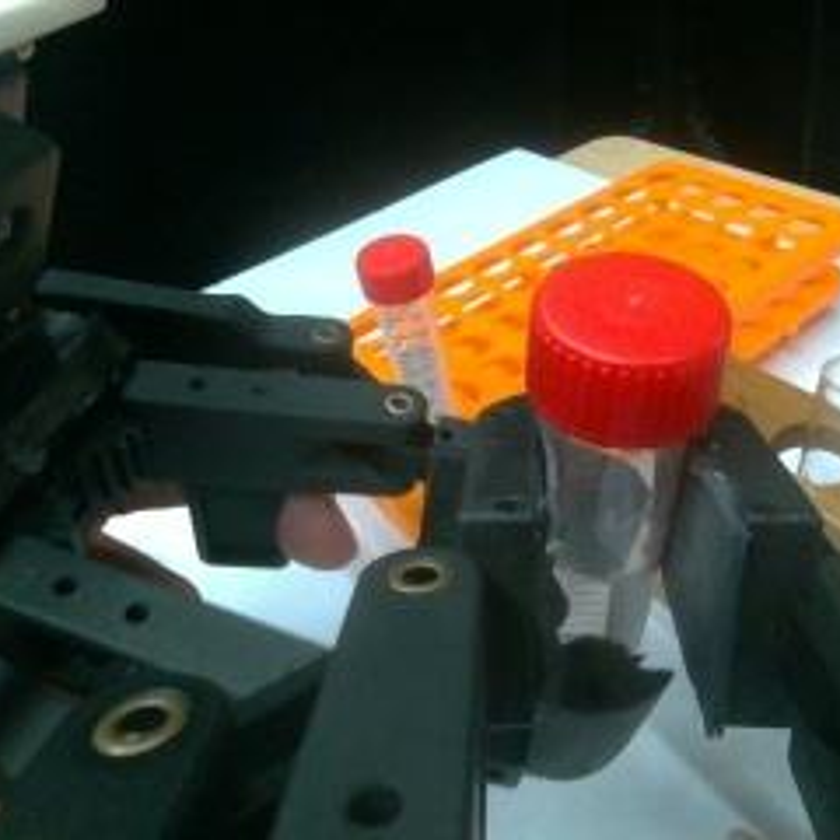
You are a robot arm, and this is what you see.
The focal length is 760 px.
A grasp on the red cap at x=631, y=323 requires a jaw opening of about 18 mm.
